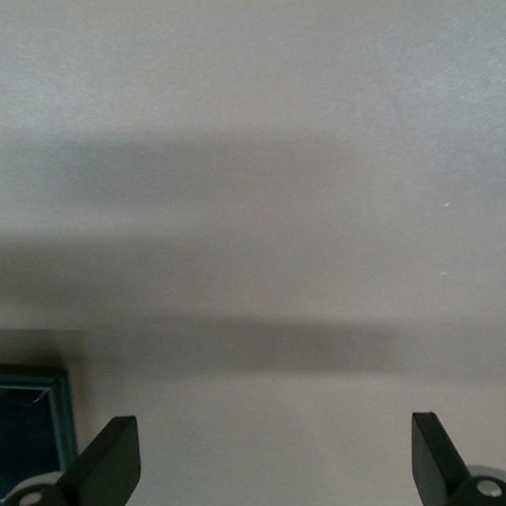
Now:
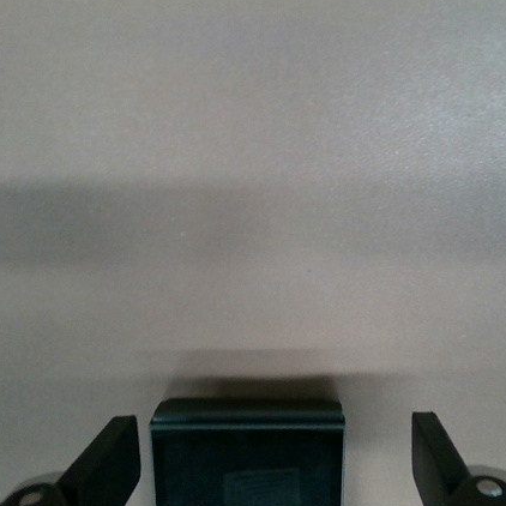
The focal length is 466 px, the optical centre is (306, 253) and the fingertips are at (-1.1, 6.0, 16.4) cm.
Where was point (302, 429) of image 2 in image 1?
[17, 389]
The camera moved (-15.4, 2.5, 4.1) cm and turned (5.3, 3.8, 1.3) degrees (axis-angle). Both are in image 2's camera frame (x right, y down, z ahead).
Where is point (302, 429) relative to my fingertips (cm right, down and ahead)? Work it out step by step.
In image 1: (17, 389)
Lens distortion: small
Without the rotation = (17, 389) rotated by (-5.3, -3.8, -1.3) degrees = (-35, 452)
Disparity in x = -35 - 302 = -337 px
Pixels from centre = -35 - 306 = -341 px
Depth = (focal length × move right - pixels from centre × move ahead) / disparity = (466 × (-15.4) - (-341) × 4.1) / (-337) = (-7176.4 - (-1398.1)) / (-337) = -5778.3 / (-337) = 17.1 cm
Right of the camera = (x - centre x) × depth / focal length = (302 - 306) × 17.1 / 466 = -0.1 cm
Down from the camera = (y - centre y) × depth / focal length = (429 - 253) × 17.1 / 466 = 6.5 cm
From the fingertips = (right, down, depth) - fingertips = (-0.1, 6.5, 17.1) - (-1.1, 6.0, 16.4) = (1.0, 0.5, 0.7) cm
Between the fingers? maybe
